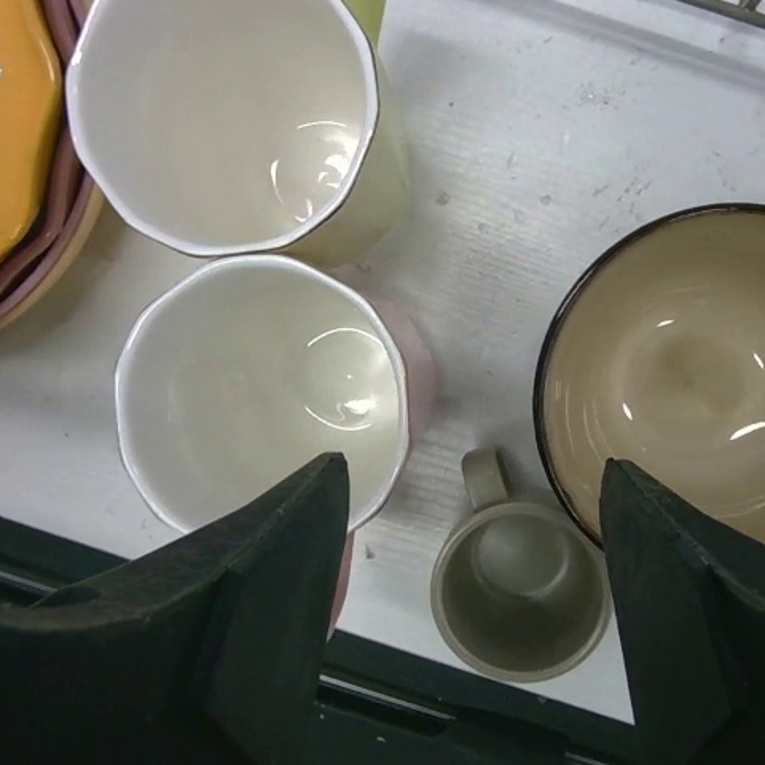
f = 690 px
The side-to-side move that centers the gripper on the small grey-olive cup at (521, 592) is 1.9 cm right.
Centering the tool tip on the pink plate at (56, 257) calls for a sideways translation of 16.1 cm left.
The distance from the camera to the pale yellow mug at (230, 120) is 21.6 cm.
